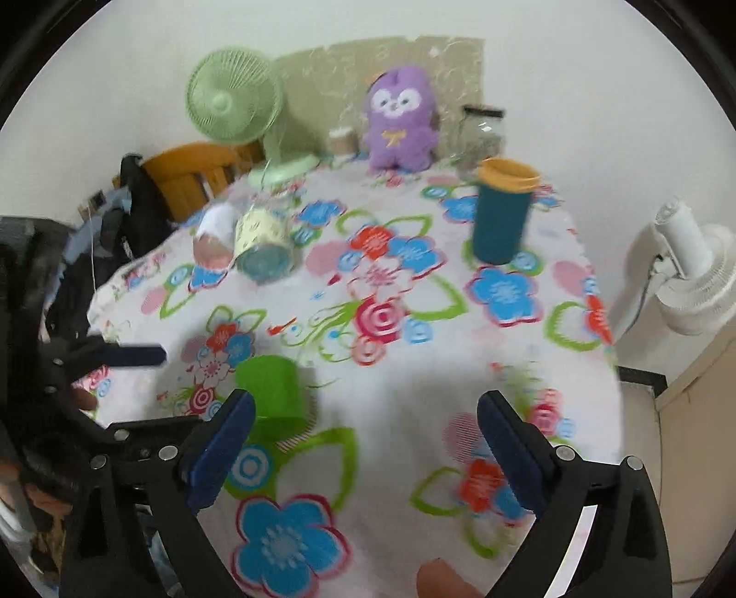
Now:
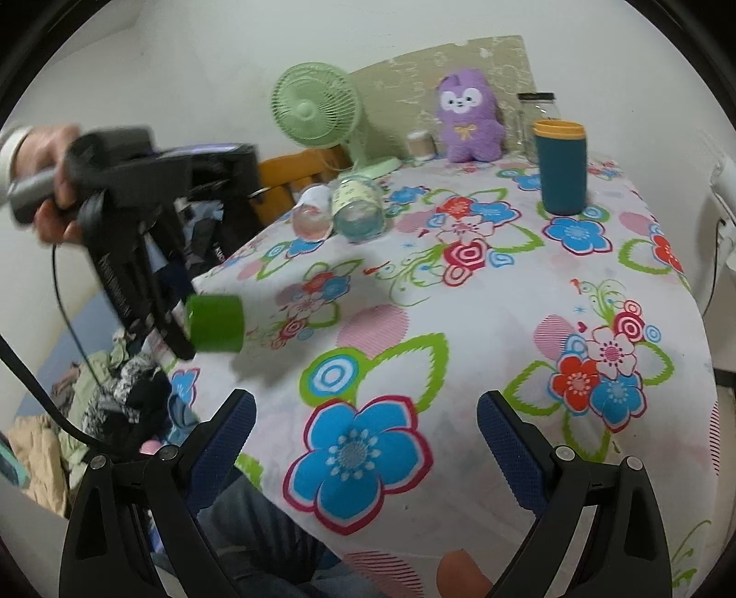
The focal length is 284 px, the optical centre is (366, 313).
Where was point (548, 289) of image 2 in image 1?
[464, 375]
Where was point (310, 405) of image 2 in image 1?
[235, 497]
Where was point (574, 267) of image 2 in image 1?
[495, 344]
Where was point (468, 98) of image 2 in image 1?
[404, 100]
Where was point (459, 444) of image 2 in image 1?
[374, 539]
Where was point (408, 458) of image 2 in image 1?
[332, 551]
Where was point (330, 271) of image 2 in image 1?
[234, 322]
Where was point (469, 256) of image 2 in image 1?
[383, 321]
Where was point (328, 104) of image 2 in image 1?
[246, 97]
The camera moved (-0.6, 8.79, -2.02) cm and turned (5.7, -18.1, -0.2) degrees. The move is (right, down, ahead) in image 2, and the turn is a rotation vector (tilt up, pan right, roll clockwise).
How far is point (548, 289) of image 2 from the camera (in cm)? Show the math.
Same point in image 1: (464, 375)
Lens distortion: too large to triangulate
Depth ≈ 19.1 cm
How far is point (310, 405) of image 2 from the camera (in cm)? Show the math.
Same point in image 1: (235, 497)
Lens distortion: too large to triangulate
Depth ≈ 18.9 cm
